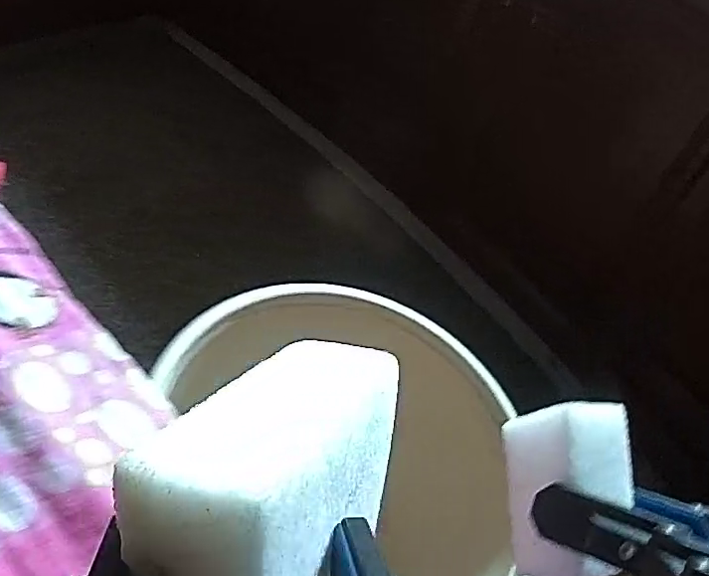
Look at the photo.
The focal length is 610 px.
What distance separates pixel <71, 138> from the camera?
Answer:
about 109.4 centimetres
The bucket @ <484, 395> and the white foam block @ <256, 525>: which of them is farther from the lens?
Answer:
the bucket
Give me the range from the camera to pixel <684, 473>.
Answer:
about 97.6 centimetres
What's the depth of pixel <75, 352> in this frame?
Answer:
about 23.3 centimetres
distance from camera to pixel <238, 58>?
Answer:
about 132.1 centimetres
